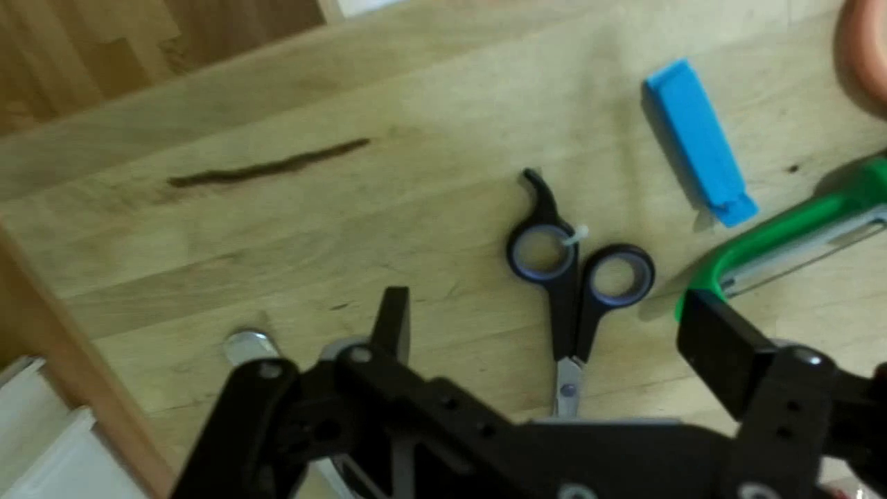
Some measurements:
Prompt: What is the longest dimension of the blue clip? (Unit: cm)
Response: Maybe 6.5 cm.

Prompt: What is the distance between the pale wooden countertop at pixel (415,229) and the blue clip at pixel (700,143), measured point to point? (Unit: cm)
Response: Roughly 11.0 cm in a straight line.

